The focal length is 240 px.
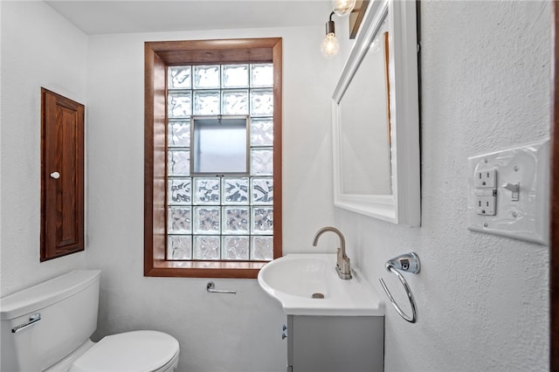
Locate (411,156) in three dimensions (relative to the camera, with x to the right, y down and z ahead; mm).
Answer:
(304, -67, 543)

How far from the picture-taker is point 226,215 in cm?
168

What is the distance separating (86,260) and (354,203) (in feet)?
5.64

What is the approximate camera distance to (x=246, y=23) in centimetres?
147

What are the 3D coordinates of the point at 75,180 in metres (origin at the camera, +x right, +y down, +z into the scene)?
(-1.26, -0.04, 1.46)

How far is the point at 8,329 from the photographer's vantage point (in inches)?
39.3

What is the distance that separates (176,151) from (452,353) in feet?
5.70

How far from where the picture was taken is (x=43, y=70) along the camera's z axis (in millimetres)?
1287

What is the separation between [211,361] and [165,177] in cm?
123

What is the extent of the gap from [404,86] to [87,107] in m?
1.88

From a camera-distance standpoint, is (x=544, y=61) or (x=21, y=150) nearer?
(x=544, y=61)

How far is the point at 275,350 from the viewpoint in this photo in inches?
55.9

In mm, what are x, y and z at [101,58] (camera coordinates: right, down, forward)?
(-1179, -849, 1566)

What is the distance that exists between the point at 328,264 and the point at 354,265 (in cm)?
16

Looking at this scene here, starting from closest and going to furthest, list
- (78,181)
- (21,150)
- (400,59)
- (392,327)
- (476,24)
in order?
(476,24), (400,59), (392,327), (21,150), (78,181)

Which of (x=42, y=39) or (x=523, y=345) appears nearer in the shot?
(x=523, y=345)

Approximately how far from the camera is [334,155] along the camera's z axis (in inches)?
53.9

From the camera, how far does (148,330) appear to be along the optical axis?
4.75 feet

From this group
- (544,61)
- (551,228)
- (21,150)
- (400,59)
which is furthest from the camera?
(21,150)

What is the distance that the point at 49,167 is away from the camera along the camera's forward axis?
130 centimetres

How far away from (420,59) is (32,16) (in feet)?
6.15

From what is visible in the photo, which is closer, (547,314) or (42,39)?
(547,314)

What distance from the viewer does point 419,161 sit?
546 mm
